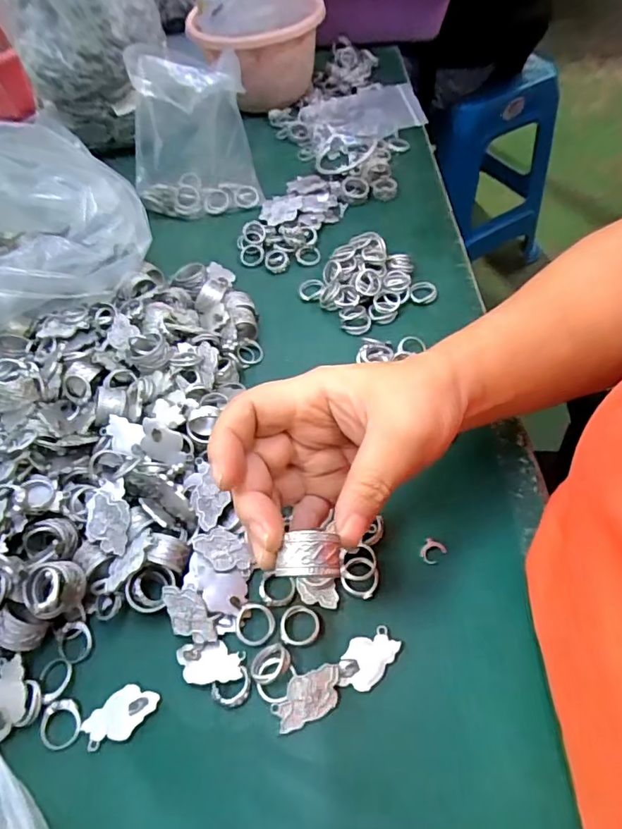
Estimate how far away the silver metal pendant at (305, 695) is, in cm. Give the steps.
Opposite edges: (292, 670), (292, 732)
Actual size ≈ 3.2 cm
Size in the image = 732 − 670 = 62 px
Focal length ≈ 530 px
Depth = focal length × actual size / size in the image = 530 × 3.2 / 62 = 27.4 cm
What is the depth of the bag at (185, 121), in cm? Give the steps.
Opposite edges: (168, 47), (168, 216)
Actual size ≈ 15.4 cm
Size in the image = 216 − 47 = 169 px
Depth = focal length × actual size / size in the image = 530 × 15.4 / 169 = 48.3 cm
